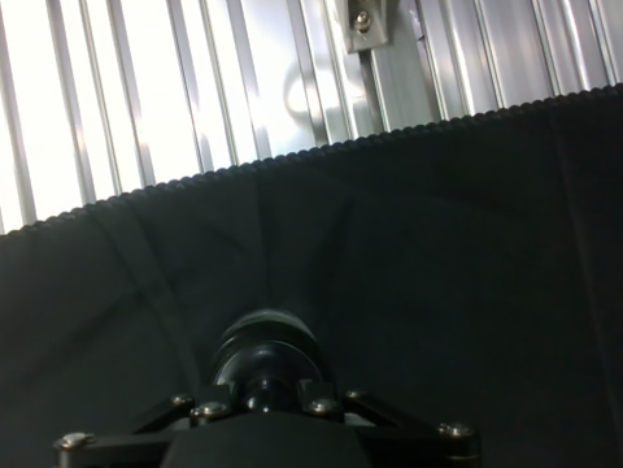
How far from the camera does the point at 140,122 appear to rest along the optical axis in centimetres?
38.0

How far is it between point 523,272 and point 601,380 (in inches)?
3.36

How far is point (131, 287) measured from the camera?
1.210ft

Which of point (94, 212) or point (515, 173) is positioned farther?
point (515, 173)

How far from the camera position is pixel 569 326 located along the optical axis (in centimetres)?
39.4

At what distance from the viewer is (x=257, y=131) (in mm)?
386

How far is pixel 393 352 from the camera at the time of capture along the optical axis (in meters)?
0.384

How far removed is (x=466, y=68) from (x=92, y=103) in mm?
249

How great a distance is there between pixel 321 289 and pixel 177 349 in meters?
0.100

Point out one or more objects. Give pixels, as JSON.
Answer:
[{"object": "lid", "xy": [264, 351]}]

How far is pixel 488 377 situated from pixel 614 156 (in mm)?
168

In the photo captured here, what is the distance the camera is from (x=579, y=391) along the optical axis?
392 mm

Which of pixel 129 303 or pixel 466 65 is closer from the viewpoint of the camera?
pixel 129 303

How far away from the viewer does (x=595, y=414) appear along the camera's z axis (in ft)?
1.288

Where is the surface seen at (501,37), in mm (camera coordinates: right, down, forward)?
(127, -132, 401)

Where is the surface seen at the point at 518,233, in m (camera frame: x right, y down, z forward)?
(0.135, 0.000, 0.393)

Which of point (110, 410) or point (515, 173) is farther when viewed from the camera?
point (515, 173)

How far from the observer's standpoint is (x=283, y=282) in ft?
1.242
